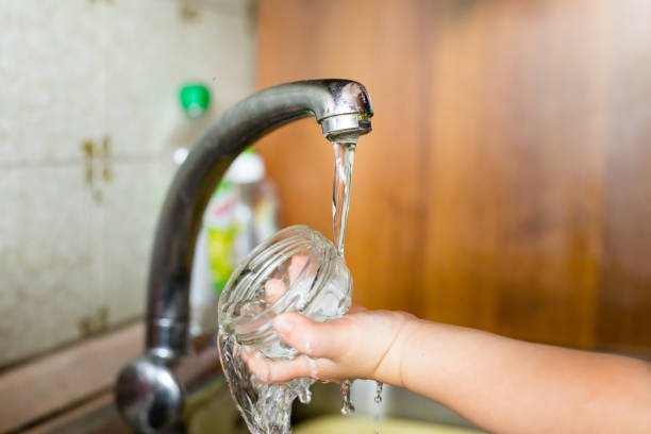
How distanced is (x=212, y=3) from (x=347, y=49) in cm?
23

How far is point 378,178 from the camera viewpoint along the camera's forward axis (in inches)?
44.3

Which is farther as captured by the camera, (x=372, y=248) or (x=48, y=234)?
(x=372, y=248)

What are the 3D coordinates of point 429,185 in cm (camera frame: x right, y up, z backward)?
(17, 5, -111)

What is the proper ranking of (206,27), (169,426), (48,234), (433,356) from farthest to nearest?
(206,27) → (48,234) → (169,426) → (433,356)

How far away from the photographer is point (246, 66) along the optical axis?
1144 millimetres

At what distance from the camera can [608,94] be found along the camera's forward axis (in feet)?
3.41

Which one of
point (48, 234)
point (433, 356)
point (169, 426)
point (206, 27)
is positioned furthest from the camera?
point (206, 27)

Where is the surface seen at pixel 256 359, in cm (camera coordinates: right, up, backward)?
(-4, -8, -40)

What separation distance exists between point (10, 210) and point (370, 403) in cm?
49

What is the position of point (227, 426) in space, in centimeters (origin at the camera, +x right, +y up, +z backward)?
(-11, -24, -75)

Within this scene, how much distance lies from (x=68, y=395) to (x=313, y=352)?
0.42 metres

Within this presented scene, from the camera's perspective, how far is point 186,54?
96 centimetres

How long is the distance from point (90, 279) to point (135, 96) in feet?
0.77

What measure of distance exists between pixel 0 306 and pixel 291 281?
406 millimetres

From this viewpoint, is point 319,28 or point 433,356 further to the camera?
point 319,28

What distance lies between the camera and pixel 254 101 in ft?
1.48

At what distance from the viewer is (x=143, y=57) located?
0.86 m

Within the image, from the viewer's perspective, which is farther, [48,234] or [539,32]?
[539,32]

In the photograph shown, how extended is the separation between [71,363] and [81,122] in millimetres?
267

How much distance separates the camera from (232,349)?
0.40 metres

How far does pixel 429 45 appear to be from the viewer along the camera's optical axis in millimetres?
1089

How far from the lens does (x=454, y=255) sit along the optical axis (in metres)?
1.11
